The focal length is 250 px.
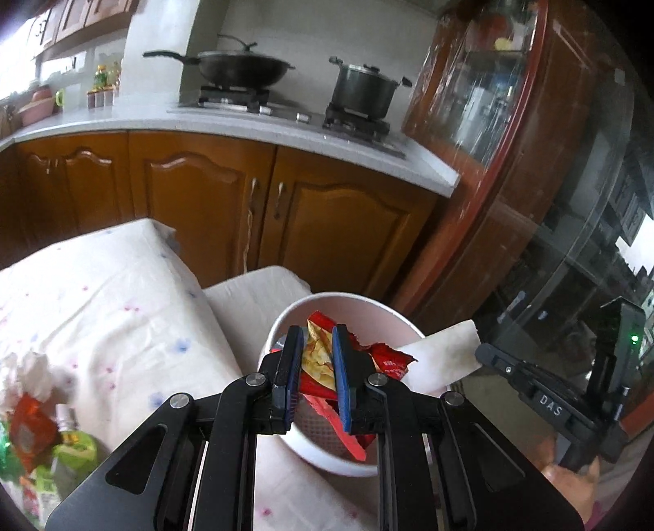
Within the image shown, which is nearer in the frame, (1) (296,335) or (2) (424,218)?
(1) (296,335)

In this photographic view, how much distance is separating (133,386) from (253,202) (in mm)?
547

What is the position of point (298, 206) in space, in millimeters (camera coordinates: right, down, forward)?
(-43, -163, 644)

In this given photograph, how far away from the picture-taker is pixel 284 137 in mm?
510

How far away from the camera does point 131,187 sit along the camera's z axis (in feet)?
1.916

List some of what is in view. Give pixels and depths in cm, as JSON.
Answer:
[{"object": "crumpled red-and-yellow snack wrapper", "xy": [323, 360], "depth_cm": 10.4}]

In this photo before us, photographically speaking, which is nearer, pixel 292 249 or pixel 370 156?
pixel 370 156

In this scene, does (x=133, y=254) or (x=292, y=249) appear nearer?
(x=133, y=254)

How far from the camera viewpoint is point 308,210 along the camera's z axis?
65.3 cm

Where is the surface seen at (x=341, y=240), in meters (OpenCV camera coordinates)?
(0.074, -0.080, 0.712)

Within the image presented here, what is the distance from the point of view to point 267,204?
25.18 inches

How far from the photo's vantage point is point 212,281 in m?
0.829

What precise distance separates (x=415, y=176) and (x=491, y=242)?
261 mm

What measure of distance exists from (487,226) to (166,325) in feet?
2.168

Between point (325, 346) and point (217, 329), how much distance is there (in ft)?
0.595

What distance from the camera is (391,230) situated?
68.3 cm

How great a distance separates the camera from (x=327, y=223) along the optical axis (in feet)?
2.213

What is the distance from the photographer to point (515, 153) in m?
0.382
